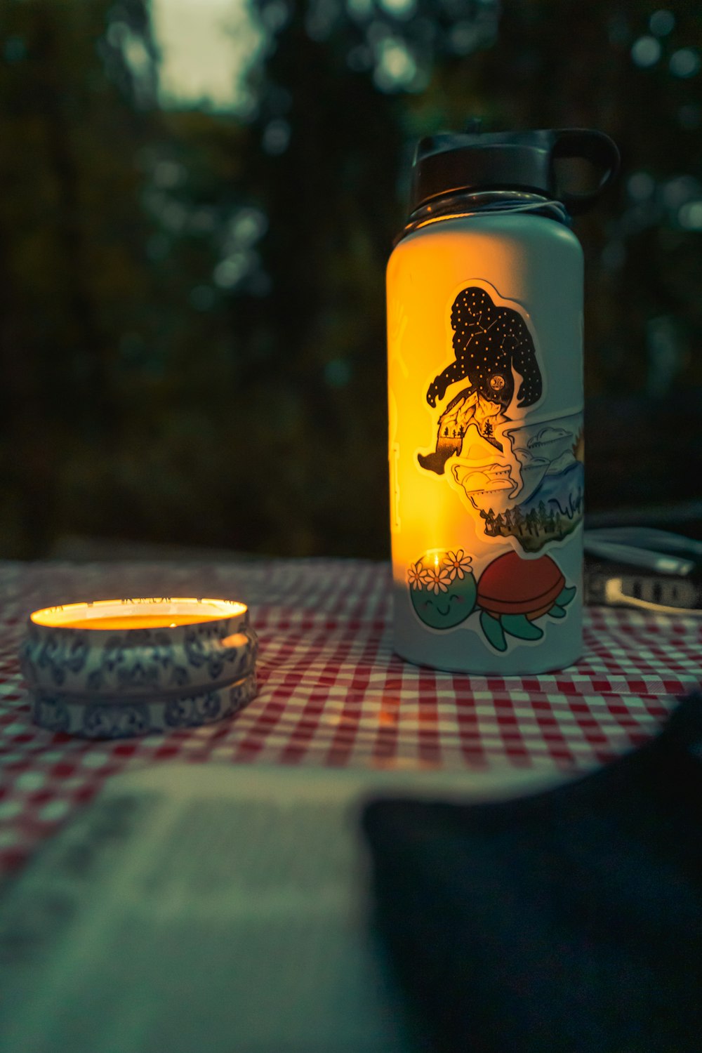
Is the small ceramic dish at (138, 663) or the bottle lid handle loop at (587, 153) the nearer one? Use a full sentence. Between the small ceramic dish at (138, 663) and the bottle lid handle loop at (587, 153), the one more in the foreground is the small ceramic dish.
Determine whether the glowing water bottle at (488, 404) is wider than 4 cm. yes
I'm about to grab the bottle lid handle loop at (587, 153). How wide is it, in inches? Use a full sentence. The real width of the bottle lid handle loop at (587, 153) is roughly 1.3 in.
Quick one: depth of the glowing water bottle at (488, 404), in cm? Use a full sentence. Seen from the camera, the glowing water bottle at (488, 404) lies at a depth of 41.4 cm.
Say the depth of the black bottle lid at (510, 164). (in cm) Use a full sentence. The camera sees the black bottle lid at (510, 164) at a depth of 42.1 cm.
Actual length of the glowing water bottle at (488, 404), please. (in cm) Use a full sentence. Judging from the image, the glowing water bottle at (488, 404) is about 24.1 cm long.
